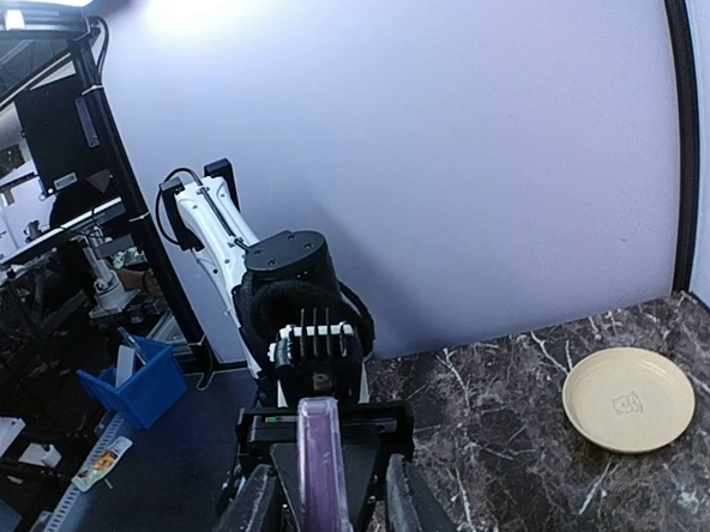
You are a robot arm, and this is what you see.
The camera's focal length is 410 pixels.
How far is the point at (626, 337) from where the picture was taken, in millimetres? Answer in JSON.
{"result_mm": 594}

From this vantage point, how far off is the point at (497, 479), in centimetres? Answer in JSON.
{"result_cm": 44.9}

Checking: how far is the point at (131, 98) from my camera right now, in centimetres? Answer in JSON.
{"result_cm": 59.3}

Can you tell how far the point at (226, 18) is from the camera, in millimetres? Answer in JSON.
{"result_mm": 538}

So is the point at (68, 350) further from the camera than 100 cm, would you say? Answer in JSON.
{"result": true}

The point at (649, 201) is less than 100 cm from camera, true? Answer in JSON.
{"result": true}

